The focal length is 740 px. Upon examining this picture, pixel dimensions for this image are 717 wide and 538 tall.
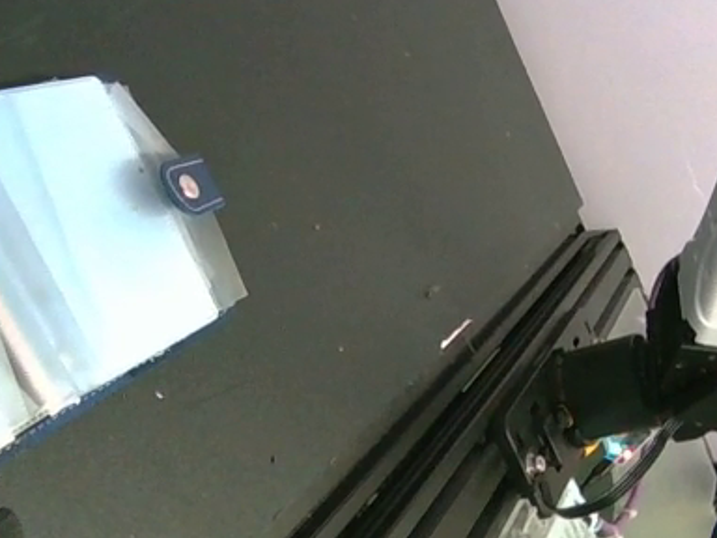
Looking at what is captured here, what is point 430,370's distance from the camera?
39.7cm

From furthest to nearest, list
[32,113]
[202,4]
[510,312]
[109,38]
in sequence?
[510,312]
[202,4]
[109,38]
[32,113]

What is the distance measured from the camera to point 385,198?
41.4 centimetres

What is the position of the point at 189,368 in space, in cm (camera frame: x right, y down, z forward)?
(-6.2, 3.7, 26.7)

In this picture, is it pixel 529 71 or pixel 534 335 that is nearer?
pixel 534 335

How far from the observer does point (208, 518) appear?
0.825ft

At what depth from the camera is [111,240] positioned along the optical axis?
0.245 meters

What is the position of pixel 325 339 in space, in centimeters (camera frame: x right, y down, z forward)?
(-1.5, 3.2, 33.5)

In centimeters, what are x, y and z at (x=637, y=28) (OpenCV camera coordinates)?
(26.2, -22.5, 69.7)

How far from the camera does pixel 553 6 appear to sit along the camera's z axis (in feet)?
2.376

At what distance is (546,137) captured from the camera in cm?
67.7

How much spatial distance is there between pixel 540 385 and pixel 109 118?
0.322 metres

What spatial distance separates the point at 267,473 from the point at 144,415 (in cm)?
5.9

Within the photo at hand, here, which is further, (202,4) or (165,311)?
(202,4)

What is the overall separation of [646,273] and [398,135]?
0.428 m

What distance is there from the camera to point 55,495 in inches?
8.34

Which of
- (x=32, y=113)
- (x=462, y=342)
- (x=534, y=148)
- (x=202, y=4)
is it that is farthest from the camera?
(x=534, y=148)

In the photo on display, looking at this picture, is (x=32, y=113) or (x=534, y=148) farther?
(x=534, y=148)

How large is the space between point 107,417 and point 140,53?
15.0cm

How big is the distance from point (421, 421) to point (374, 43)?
9.25 inches

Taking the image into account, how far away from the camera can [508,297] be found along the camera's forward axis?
0.505 m

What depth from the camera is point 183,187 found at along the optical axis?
25.6 centimetres

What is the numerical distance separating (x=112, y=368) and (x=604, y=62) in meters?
0.626
